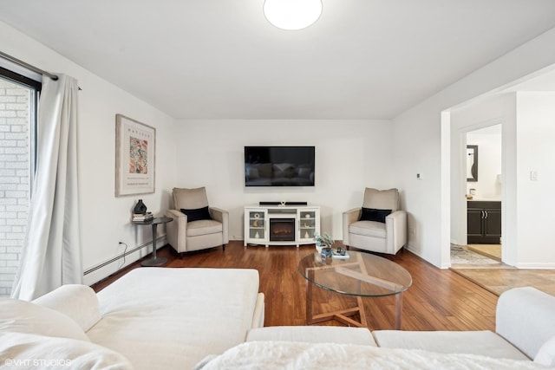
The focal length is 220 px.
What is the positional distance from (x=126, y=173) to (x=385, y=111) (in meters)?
3.95

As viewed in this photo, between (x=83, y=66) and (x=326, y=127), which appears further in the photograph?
(x=326, y=127)

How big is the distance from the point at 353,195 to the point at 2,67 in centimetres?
442

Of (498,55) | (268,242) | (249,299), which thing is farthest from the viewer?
(268,242)

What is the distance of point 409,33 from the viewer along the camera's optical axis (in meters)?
1.65

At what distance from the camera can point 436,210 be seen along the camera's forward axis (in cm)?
289

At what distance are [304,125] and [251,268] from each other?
269 centimetres

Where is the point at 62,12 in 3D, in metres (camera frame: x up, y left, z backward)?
(1.16, 1.44, -1.48)

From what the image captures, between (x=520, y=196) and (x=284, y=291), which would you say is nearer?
(x=284, y=291)

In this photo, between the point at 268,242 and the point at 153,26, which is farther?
the point at 268,242

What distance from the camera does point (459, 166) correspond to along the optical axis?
3777 mm

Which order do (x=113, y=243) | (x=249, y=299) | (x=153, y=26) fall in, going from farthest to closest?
1. (x=113, y=243)
2. (x=153, y=26)
3. (x=249, y=299)

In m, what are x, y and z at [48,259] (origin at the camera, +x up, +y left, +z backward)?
(-0.61, 1.87, -1.80)

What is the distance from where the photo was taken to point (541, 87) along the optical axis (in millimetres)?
2645

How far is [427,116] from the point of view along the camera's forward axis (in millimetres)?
3076

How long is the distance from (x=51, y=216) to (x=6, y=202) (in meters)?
0.41

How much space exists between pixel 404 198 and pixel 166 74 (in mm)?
3814

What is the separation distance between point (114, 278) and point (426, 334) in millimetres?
2996

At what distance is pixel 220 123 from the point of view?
4.13m

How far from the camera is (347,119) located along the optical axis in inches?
161

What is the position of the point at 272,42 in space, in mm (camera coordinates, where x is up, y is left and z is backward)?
(1143, 38, -1775)

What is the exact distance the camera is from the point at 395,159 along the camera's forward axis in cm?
401

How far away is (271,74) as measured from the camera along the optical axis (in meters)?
2.31
